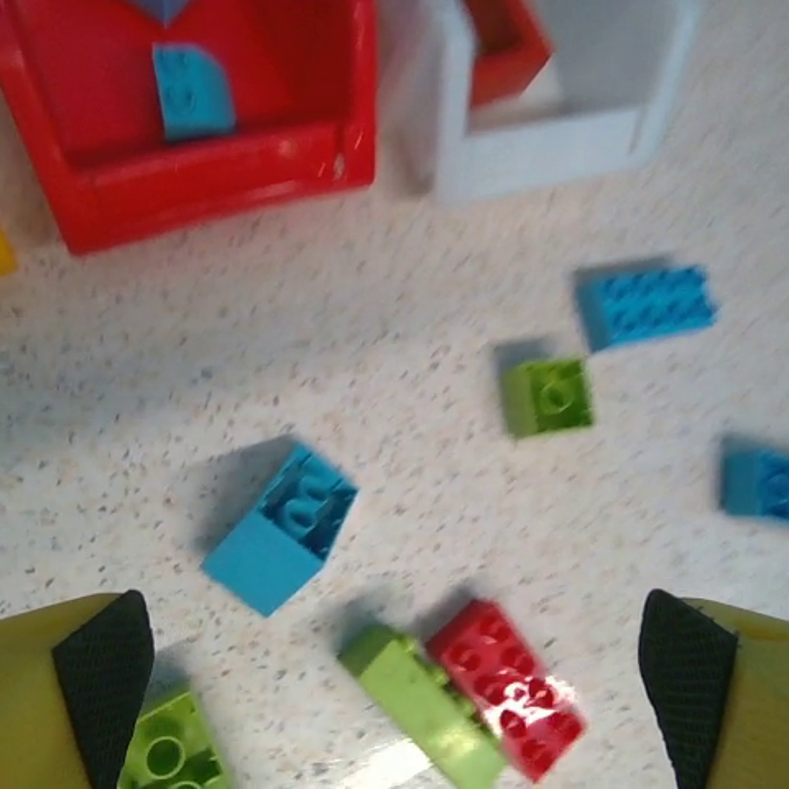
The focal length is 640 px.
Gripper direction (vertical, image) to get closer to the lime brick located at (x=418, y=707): down.
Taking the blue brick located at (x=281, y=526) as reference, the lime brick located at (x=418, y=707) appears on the right side in the photo.
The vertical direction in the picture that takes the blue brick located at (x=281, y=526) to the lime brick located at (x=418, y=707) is down.
